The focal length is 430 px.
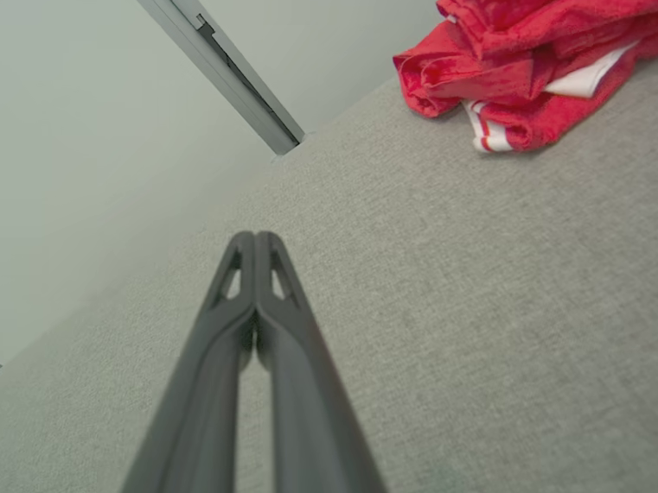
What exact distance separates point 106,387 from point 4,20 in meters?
0.580

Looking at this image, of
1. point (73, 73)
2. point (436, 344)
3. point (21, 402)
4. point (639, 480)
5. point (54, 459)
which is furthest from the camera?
point (73, 73)

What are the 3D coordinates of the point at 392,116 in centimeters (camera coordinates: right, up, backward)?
(5.1, 10.6, -35.2)

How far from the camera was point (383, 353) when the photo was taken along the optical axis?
0.211 meters

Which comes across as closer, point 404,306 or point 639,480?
point 639,480

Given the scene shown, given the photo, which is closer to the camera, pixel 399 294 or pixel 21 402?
pixel 399 294

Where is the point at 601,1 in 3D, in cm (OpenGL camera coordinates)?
(12.9, 11.7, -21.2)

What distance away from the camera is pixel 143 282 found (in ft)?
1.405

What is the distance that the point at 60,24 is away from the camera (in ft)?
1.818

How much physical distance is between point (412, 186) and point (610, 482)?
0.174 meters

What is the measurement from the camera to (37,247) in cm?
79.9

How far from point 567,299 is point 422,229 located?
0.266 feet

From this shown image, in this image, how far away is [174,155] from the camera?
716mm

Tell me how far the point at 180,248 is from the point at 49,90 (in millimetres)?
429

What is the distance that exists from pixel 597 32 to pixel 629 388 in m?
0.171

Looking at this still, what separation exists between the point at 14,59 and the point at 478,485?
0.774 meters

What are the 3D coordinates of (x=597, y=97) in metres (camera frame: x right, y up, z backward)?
(0.136, 0.077, -0.232)

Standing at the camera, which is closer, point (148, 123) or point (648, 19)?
point (648, 19)

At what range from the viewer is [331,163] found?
1.180 feet

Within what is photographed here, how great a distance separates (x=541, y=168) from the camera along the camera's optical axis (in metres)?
0.228

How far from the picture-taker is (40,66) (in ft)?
1.915

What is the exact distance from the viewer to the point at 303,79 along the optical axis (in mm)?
672

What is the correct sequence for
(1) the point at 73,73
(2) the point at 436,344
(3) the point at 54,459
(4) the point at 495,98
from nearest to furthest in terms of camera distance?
(2) the point at 436,344 → (4) the point at 495,98 → (3) the point at 54,459 → (1) the point at 73,73
